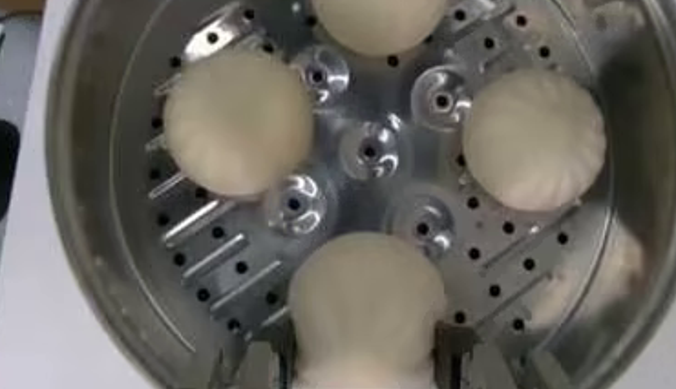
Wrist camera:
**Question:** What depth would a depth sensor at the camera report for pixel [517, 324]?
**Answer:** 32.4 cm.

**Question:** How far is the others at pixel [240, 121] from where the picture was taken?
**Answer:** 28.7 cm.

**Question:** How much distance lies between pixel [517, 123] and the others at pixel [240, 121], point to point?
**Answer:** 13.7 cm.

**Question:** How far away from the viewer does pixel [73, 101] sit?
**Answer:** 26.8 cm.

